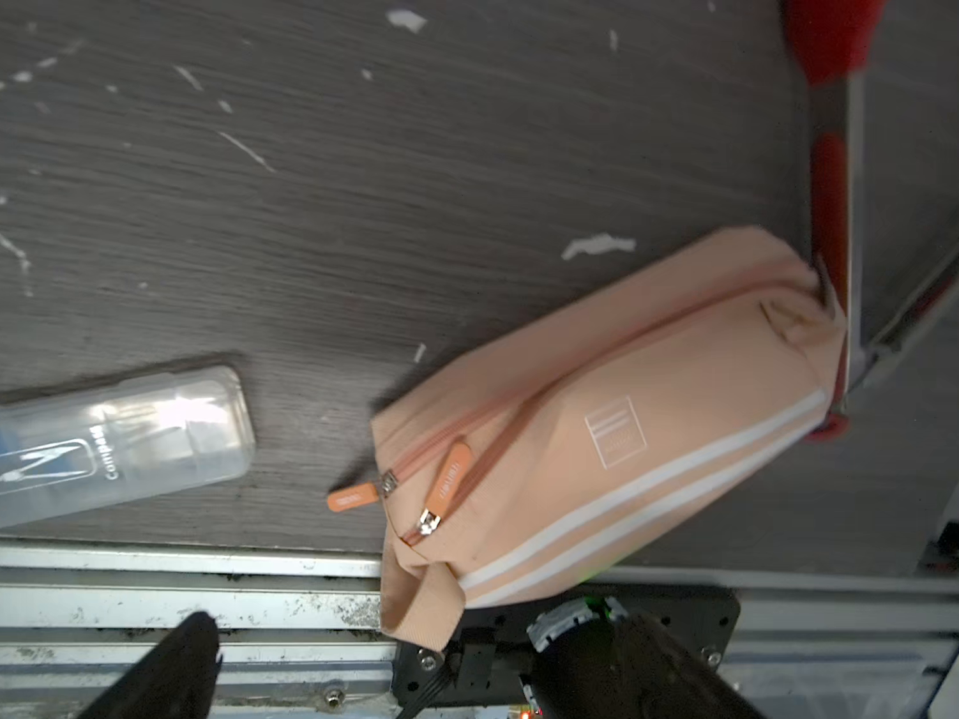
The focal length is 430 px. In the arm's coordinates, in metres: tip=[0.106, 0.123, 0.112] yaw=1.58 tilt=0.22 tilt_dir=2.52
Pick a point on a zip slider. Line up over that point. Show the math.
Zip slider: pixel (456, 464)
Spot straight below the gripper: (416, 458)
Offset right in the image ≈ 0.016 m
Offset up in the image ≈ -0.002 m
Image right, in the arm's axes = (cos(yaw), sin(yaw)) = (cos(1.58), sin(1.58)) = (-0.009, 1.000)
Image up, in the arm's axes = (-sin(yaw), cos(yaw)) = (-1.000, -0.009)
Move = offset right × image right + offset up × image up = 0.016 × (-0.009, 1.000) + (-0.002) × (-1.000, -0.009) = (0.002, 0.016) m
Goal = tip + move = (0.106, 0.123) + (0.002, 0.016) = (0.108, 0.139) m
Length of the move = √(0.002² + 0.016²) = 0.016 m
Lined up already (within 0.02 m)? 0.016 < 0.02, so yes
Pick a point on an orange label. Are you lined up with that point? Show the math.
Orange label: pixel (346, 499)
Spot straight below the gripper: (416, 458)
Offset right in the image ≈ -0.030 m
Offset up in the image ≈ -0.023 m
Image right, in the arm's axes = (cos(yaw), sin(yaw)) = (cos(1.58), sin(1.58)) = (-0.009, 1.000)
Image up, in the arm's axes = (-sin(yaw), cos(yaw)) = (-1.000, -0.009)
Move = offset right × image right + offset up × image up = -0.030 × (-0.009, 1.000) + (-0.023) × (-1.000, -0.009) = (0.023, -0.030) m
Goal = tip + move = (0.106, 0.123) + (0.023, -0.030) = (0.129, 0.093) m
Length of the move = √(0.023² + (-0.030)²) = 0.038 m
Lined up (within 0.02 m)? 0.038 ≥ 0.02, so no
